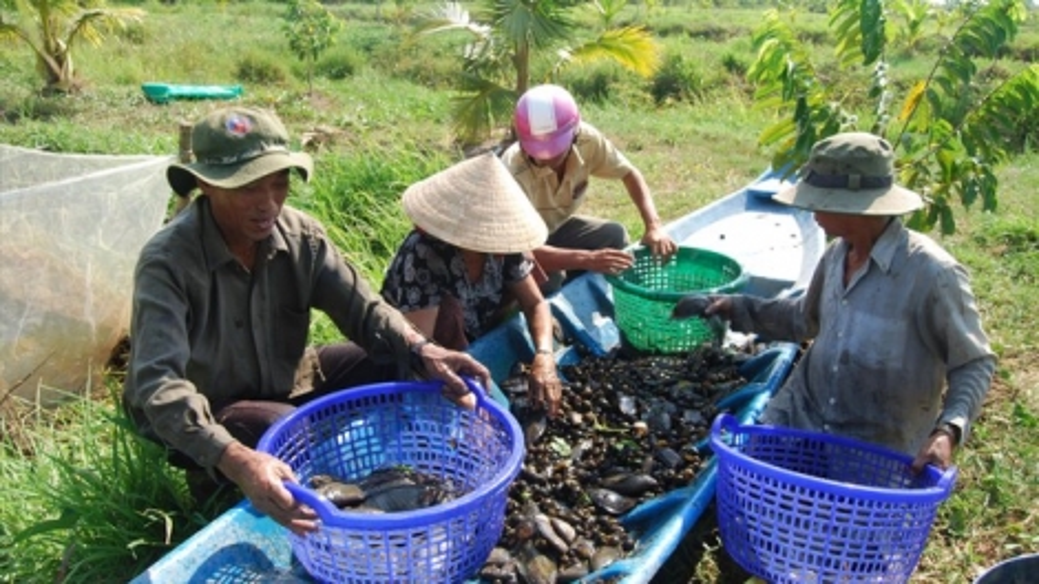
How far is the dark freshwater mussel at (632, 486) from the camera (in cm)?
321.1
